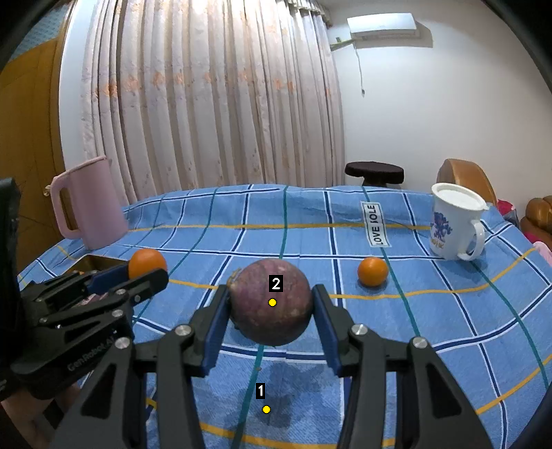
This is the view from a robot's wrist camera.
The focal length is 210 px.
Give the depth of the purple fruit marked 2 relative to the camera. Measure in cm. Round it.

10

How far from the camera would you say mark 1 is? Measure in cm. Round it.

12

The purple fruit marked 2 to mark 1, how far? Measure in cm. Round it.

10

